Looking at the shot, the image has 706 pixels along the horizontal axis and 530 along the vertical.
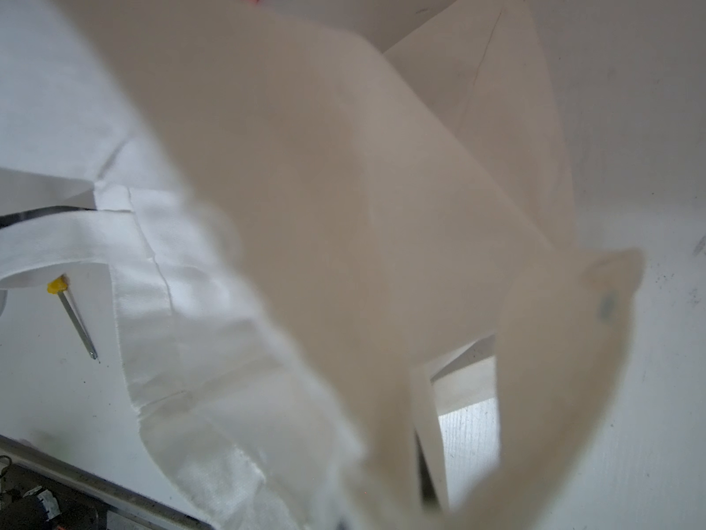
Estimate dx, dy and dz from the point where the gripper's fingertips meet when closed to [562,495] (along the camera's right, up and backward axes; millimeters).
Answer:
(150, -118, -120)

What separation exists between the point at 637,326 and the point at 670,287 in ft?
0.107

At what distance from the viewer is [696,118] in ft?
0.574

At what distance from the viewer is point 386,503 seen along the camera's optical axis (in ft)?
0.208

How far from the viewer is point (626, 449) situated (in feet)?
0.648

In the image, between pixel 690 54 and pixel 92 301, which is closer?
pixel 690 54

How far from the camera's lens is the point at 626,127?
19.1cm

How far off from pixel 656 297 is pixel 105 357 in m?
0.567

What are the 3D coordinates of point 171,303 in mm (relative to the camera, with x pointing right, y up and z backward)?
(-131, -26, -235)

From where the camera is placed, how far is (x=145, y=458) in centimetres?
39.2

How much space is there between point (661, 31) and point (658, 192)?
0.347ft

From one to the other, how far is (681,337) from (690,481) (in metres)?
0.094

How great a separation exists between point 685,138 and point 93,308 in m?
0.610

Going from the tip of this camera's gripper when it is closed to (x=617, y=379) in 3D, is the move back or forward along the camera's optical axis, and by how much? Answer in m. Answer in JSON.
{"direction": "forward", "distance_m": 0.101}

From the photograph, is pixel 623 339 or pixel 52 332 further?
pixel 52 332

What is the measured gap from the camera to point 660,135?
0.183 metres

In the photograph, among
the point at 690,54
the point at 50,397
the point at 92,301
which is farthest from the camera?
the point at 50,397

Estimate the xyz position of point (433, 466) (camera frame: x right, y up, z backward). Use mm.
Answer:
(70, -160, -250)

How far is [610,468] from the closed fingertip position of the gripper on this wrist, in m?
0.228

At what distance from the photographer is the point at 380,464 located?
2.86 inches

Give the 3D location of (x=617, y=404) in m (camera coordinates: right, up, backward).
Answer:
(0.195, -0.096, -0.198)

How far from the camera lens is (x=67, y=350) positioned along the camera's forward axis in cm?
43.2

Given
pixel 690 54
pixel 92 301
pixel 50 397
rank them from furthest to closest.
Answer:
pixel 50 397
pixel 92 301
pixel 690 54

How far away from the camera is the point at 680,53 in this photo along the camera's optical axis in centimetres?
17.7

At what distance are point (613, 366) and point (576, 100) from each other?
186 mm

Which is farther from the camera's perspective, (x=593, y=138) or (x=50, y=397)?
(x=50, y=397)

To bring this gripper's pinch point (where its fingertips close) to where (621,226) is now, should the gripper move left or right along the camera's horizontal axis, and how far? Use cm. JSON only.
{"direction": "right", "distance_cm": 18.3}
